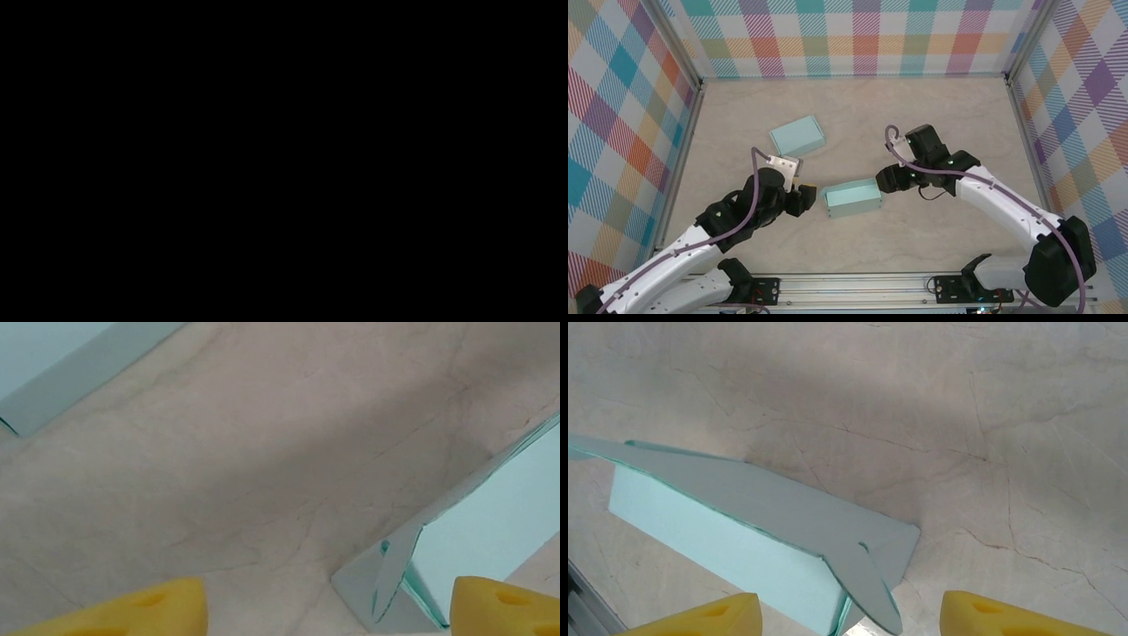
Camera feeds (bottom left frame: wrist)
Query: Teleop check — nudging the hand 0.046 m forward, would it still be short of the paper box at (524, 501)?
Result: yes
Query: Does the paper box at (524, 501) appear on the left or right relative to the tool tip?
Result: That's right.
